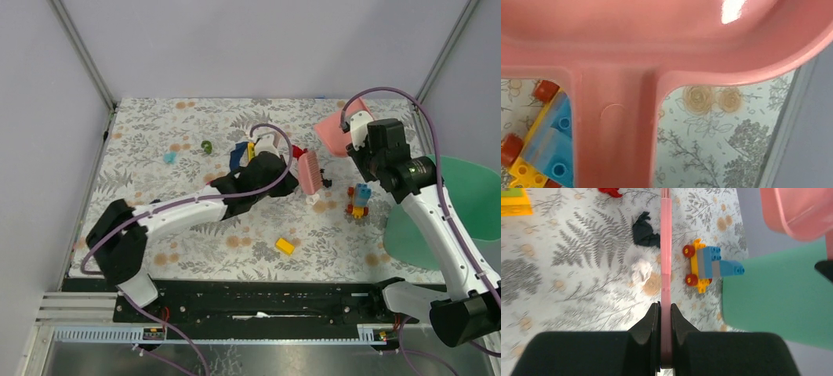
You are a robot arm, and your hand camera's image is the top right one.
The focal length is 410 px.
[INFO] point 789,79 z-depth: 0.514 m
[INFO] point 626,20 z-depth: 0.149 m
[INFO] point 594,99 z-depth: 0.127 m
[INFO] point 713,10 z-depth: 0.152 m
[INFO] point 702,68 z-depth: 0.130 m
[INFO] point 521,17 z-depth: 0.142 m
